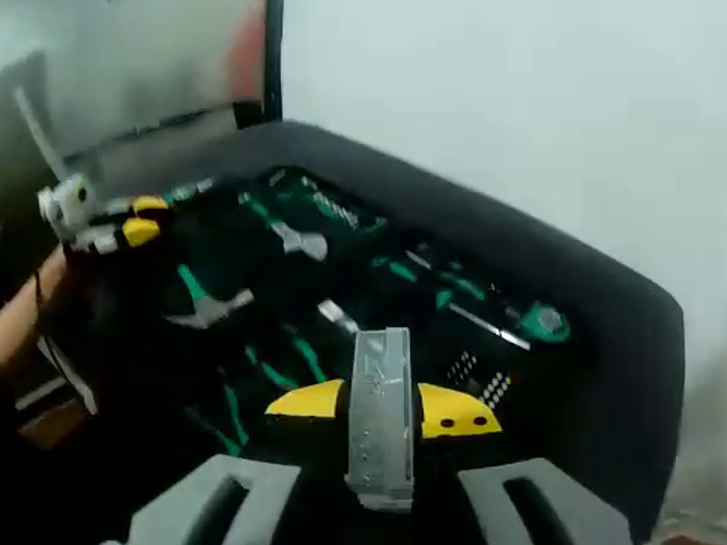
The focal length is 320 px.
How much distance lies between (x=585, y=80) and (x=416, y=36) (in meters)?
0.361

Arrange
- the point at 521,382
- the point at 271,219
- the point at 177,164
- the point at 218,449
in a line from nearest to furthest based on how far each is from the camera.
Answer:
the point at 218,449 → the point at 521,382 → the point at 271,219 → the point at 177,164

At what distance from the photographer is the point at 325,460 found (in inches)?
2.64

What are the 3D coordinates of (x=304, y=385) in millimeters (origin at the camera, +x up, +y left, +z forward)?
(-95, 50, 253)

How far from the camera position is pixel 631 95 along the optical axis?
0.999 ft

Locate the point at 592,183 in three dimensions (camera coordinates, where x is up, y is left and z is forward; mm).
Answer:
(146, -401, 436)

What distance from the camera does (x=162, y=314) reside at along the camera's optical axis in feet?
0.948

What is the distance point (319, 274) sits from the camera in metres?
0.353

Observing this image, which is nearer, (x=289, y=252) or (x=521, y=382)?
(x=521, y=382)

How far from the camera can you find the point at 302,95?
871 millimetres

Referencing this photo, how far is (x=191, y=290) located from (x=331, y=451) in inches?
12.18

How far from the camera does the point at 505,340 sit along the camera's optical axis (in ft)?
0.942

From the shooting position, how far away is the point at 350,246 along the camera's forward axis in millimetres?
390

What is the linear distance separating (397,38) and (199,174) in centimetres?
52.0

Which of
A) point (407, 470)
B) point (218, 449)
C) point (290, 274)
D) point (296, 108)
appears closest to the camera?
point (407, 470)

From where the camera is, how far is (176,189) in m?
0.508

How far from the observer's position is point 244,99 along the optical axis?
0.906 metres

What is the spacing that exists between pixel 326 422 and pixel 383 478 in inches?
0.94

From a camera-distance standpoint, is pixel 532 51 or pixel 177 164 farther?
pixel 177 164

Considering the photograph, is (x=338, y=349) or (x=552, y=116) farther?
(x=552, y=116)

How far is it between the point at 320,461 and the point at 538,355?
10.83 inches

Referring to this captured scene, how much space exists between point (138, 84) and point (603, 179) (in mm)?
1150

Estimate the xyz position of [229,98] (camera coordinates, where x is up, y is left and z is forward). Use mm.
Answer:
(556, 455, 863)
